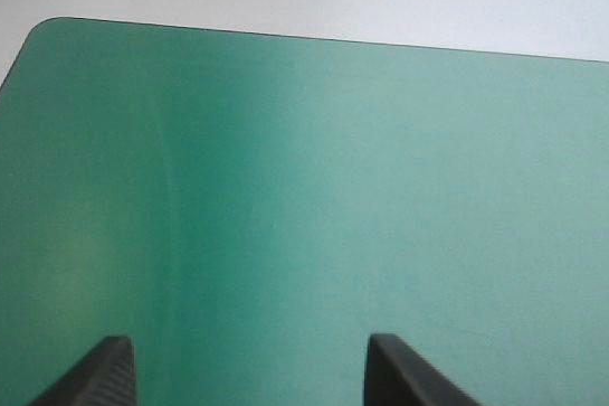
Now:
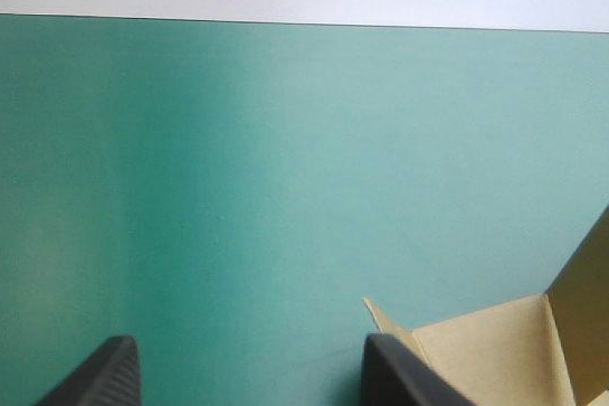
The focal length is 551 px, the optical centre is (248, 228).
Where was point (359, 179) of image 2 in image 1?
[411, 198]
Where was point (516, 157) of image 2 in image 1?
[577, 186]
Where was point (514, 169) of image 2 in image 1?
[574, 199]
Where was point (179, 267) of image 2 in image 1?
[225, 271]
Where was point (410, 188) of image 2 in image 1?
[463, 210]
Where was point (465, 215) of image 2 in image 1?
[519, 241]
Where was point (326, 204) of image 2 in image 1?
[376, 220]
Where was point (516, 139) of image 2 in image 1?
[577, 168]
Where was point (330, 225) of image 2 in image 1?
[378, 241]
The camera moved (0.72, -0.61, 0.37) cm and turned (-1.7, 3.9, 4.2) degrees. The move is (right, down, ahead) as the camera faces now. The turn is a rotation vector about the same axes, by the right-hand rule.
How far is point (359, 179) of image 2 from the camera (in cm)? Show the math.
Same point in image 1: (411, 198)
Lens distortion: small
Corrected for the turn = (411, 198) rotated by (1.7, -3.9, -4.2) degrees = (368, 172)
Shift in x = 368 − 359 = 9 px, too small to triangulate
Depth ≈ 43.3 cm
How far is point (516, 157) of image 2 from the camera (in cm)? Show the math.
Same point in image 1: (577, 186)
Lens distortion: small
Corrected for the turn = (577, 186) rotated by (1.7, -3.9, -4.2) degrees = (525, 150)
Shift in x = 525 − 516 = 9 px, too small to triangulate
Depth ≈ 44.9 cm
